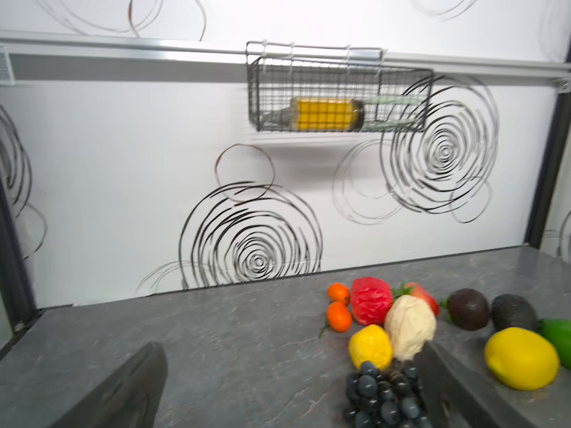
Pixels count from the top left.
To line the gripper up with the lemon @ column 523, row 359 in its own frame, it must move two hundred thirty-three millimetres down.
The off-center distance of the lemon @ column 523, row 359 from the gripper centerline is two hundred eighty-one millimetres right.
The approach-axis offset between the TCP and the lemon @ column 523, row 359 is one hundred fifty-four millimetres.
